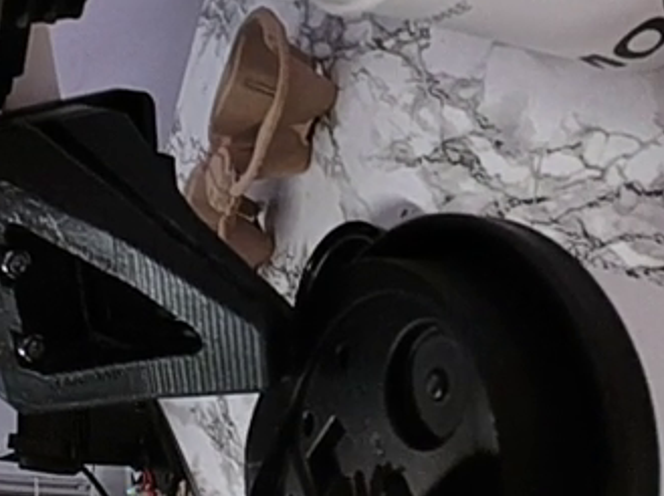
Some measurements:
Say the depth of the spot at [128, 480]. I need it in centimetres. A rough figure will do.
69 cm
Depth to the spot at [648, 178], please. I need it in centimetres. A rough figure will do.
20 cm
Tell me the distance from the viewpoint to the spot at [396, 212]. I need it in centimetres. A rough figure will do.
33 cm
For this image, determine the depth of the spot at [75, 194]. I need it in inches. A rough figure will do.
5 in
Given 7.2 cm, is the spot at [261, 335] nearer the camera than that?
nope
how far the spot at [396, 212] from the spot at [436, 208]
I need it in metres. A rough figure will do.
0.03 m
